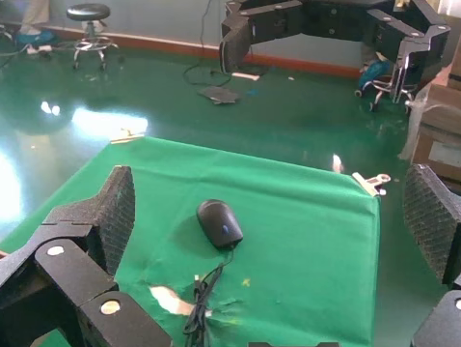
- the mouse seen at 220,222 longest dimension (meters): 0.095
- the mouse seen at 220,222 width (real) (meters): 0.059
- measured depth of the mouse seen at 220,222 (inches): 27.4
